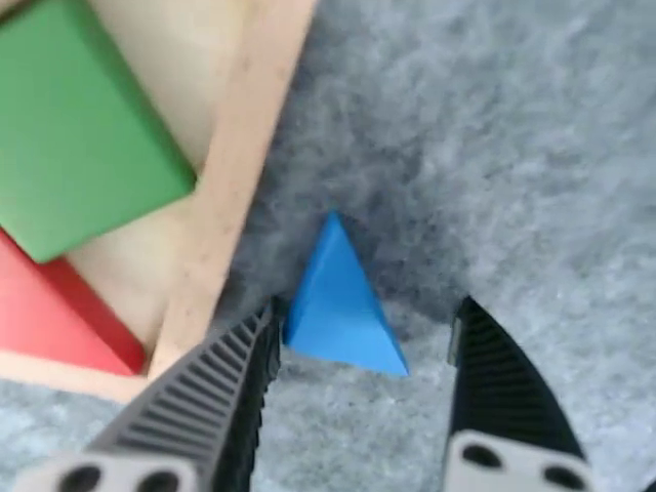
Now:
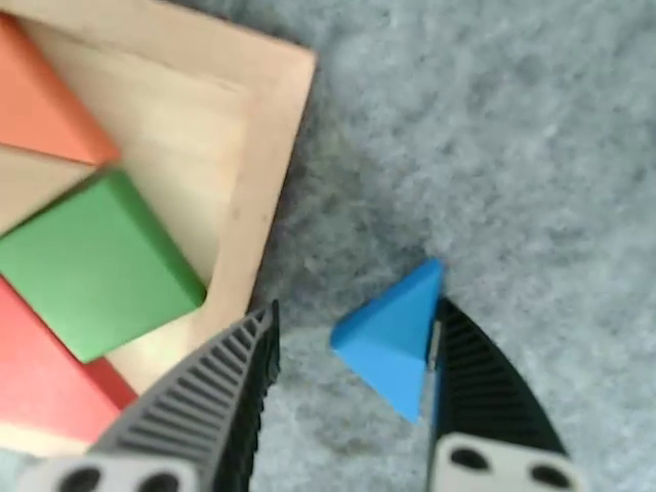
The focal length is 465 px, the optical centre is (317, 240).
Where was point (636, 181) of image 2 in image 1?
[649, 106]
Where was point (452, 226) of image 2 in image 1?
[443, 129]
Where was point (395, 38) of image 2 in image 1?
out of view
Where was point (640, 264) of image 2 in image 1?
[628, 204]
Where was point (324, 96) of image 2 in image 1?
out of view
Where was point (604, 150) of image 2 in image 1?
[627, 61]
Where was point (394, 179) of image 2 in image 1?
[387, 58]
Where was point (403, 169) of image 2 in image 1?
[400, 46]
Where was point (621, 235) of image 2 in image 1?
[619, 167]
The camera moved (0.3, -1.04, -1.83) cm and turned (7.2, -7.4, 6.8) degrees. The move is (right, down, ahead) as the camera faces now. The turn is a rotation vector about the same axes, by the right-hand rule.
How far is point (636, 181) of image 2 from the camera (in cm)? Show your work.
In image 1: (649, 106)
Lens distortion: small
With the camera's turn undone = (649, 106) rotated by (-7.2, 7.4, -6.8) degrees = (718, 112)
Parallax in x = 718 - 636 = 82 px
Pixels from centre = 718 - 317 = 401 px
Depth = (focal length * move right - pixels from centre * move ahead) / parallax = (465 * 0.3 - 401 * (-1.83)) / 82 = (139.5 - (-733.83)) / 82 = 873.33 / 82 = 10.7 cm
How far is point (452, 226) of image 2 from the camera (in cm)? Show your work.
In image 1: (443, 129)
Lens distortion: small
With the camera's turn undone = (443, 129) rotated by (-7.2, 7.4, -6.8) degrees = (495, 168)
Parallax in y = 168 - 226 = -58 px
Pixels from centre = 168 - 240 = -72 px
Depth = (focal length * move down - pixels from centre * move ahead) / parallax = (465 * (-1.04) - (-72) * (-1.83)) / (-58) = (-483.6 - 131.76) / (-58) = -615.36 / (-58) = 10.6 cm
